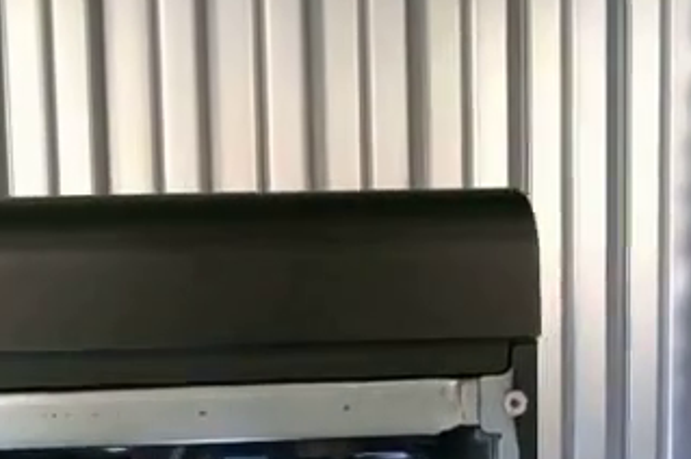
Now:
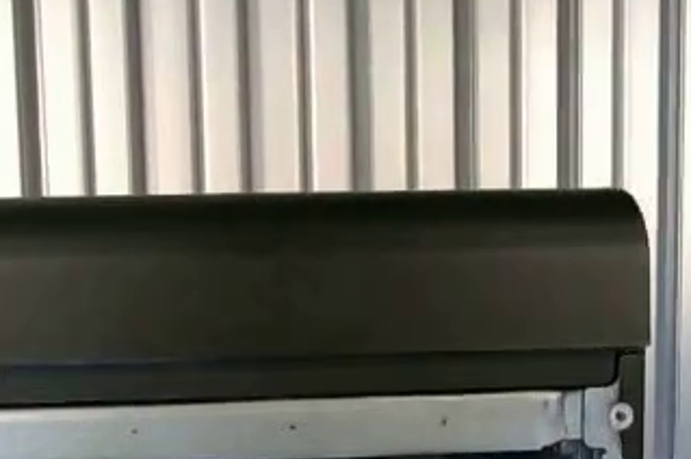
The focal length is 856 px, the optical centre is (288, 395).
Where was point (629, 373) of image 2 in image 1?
[522, 362]
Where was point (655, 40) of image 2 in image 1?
[602, 48]
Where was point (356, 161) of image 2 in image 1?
[312, 162]
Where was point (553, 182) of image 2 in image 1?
[504, 186]
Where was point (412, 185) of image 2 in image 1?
[365, 183]
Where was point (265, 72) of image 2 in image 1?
[223, 80]
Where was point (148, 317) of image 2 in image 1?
[68, 308]
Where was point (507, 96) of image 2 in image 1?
[459, 103]
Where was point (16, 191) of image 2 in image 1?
out of view
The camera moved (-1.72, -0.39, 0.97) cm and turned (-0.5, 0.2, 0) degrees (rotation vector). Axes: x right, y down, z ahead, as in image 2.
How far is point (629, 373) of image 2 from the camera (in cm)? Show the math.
Same point in image 1: (522, 362)
Lens distortion: small
With the camera's turn undone = (522, 362) rotated by (0.5, -0.2, 0) degrees = (519, 355)
Parallax in x = 519 − 629 = -110 px
Pixels from centre = 519 − 288 = 231 px
Depth = (focal length × move right − pixels from centre × move ahead) / parallax = (856 × (-1.72) − 231 × 0.97) / (-110) = (-1472.32 − 224.07) / (-110) = -1696.39 / (-110) = 15.4 cm
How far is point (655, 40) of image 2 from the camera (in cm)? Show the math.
Same point in image 1: (602, 48)
Lens distortion: small
With the camera's turn undone = (602, 48) rotated by (0.5, -0.2, 0) degrees = (600, 40)
Parallax in x = 600 − 655 = -55 px
Pixels from centre = 600 − 288 = 312 px
Depth = (focal length × move right − pixels from centre × move ahead) / parallax = (856 × (-1.72) − 312 × 0.97) / (-55) = (-1472.32 − 302.64) / (-55) = -1774.96 / (-55) = 32.3 cm
